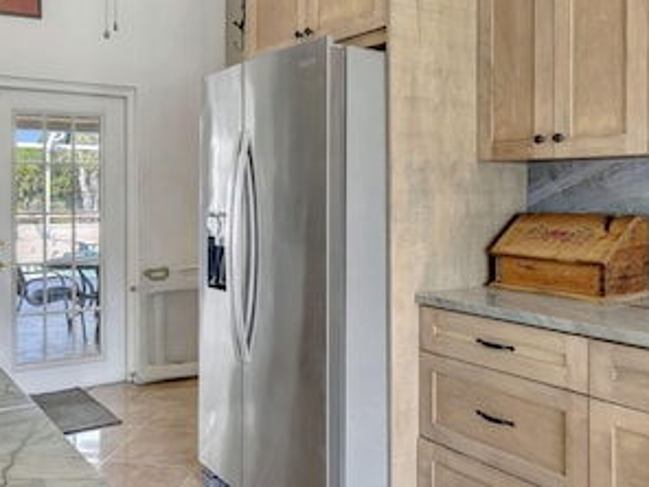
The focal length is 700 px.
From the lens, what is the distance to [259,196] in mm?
2495

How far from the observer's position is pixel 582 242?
2.37m

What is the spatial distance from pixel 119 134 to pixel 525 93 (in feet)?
8.93

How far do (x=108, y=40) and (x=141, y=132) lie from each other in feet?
1.95

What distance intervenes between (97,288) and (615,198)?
303cm

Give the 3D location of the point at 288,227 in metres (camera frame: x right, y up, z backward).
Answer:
(-0.13, 0.06, -2.38)

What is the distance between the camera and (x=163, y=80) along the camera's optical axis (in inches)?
171

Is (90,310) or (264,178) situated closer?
(264,178)

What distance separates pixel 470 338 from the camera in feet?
7.48

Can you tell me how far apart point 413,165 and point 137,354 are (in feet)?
8.90

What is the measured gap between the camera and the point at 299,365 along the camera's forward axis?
2.38m

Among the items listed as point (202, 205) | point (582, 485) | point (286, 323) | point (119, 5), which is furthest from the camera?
point (119, 5)

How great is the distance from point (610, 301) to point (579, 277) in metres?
0.12

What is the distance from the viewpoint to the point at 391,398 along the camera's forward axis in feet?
7.89

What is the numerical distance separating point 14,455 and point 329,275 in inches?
53.5

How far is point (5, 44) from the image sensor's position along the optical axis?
379 centimetres

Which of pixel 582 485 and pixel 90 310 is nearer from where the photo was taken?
pixel 582 485

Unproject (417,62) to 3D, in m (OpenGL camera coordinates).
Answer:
(0.31, 0.61, -2.34)

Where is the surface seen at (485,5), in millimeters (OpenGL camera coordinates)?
(563, 841, -2456)

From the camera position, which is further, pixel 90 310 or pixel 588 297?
pixel 90 310

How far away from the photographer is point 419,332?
2.44 meters

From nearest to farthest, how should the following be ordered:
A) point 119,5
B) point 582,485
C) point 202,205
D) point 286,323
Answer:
point 582,485 < point 286,323 < point 202,205 < point 119,5

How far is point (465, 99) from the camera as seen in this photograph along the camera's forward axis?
8.17ft
